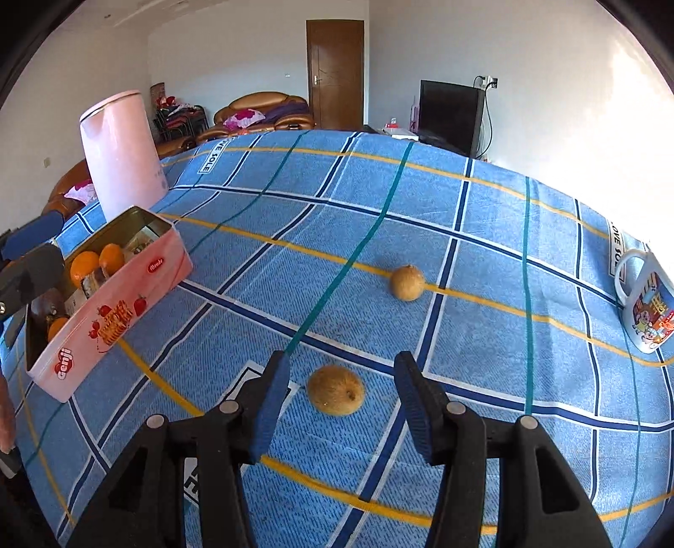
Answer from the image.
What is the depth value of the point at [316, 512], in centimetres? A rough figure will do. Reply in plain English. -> In camera coordinates, the point at [316, 512] has a depth of 9 centimetres.
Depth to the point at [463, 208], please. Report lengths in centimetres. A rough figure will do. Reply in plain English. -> Looking through the camera, the point at [463, 208] is about 24 centimetres away.
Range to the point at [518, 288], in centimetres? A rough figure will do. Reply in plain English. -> Measured from the camera, the point at [518, 288] is 19 centimetres away.
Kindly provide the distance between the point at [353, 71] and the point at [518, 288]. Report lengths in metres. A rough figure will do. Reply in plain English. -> The distance of the point at [353, 71] from the point at [518, 288] is about 4.40 metres.
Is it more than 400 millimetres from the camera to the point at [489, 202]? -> no
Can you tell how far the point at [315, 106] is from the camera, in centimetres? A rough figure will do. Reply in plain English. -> From where the picture was taken, the point at [315, 106] is about 332 centimetres away.
